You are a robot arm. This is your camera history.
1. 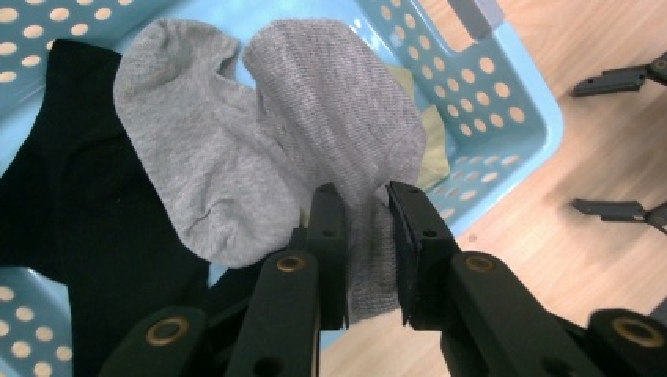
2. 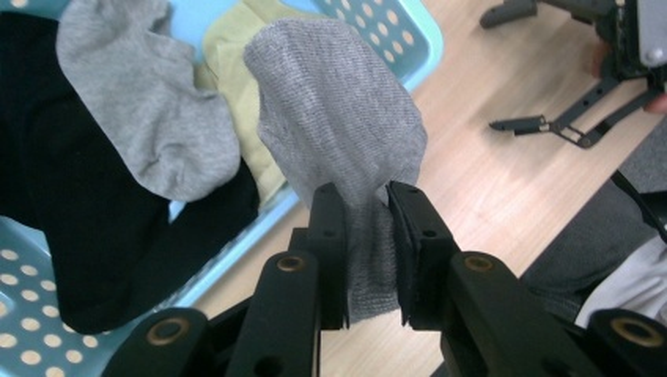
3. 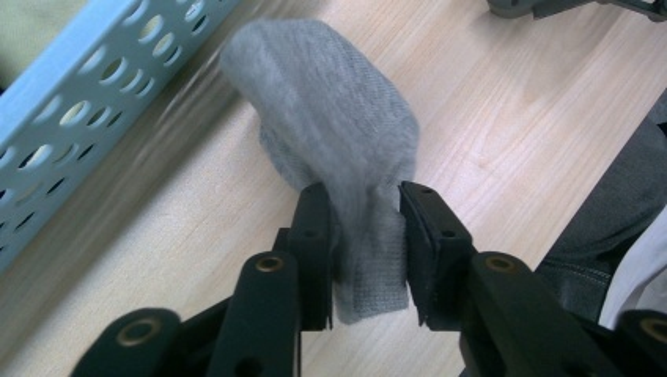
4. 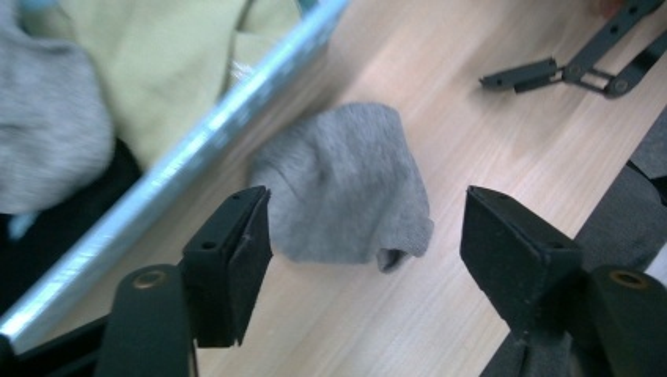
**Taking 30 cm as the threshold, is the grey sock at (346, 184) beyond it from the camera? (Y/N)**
N

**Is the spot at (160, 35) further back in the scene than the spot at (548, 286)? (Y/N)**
Y

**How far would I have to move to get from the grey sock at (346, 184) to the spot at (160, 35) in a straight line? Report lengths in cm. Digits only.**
11.7

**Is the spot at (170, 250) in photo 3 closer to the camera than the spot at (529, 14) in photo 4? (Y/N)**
Y

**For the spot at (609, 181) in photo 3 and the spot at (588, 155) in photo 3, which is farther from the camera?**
spot at (609, 181) in photo 3

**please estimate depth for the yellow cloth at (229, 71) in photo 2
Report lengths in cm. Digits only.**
23.7

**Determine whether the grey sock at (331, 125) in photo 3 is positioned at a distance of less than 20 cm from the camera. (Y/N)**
Y

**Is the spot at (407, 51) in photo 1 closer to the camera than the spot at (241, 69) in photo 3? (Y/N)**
N

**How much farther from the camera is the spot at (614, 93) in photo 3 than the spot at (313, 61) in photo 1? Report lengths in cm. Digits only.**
10.1

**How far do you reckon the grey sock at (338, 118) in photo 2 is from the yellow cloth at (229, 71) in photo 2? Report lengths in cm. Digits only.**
16.3

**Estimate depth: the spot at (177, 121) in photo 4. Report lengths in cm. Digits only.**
16.7

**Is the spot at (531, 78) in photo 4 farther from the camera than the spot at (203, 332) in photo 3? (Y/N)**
Y

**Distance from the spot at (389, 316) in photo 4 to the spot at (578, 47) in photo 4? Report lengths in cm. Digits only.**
22.5

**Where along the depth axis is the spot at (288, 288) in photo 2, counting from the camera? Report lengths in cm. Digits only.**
6.3

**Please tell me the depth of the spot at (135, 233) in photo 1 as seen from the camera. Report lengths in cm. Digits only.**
20.1

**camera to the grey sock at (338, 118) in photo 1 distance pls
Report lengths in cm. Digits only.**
10.0

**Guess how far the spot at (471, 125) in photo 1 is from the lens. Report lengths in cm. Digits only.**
21.3

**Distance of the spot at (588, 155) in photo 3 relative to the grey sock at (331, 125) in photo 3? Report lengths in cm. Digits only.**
17.6

